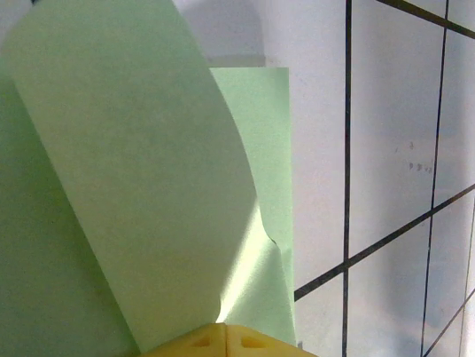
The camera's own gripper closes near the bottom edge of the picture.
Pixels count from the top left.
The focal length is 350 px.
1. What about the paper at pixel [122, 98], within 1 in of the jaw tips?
No.
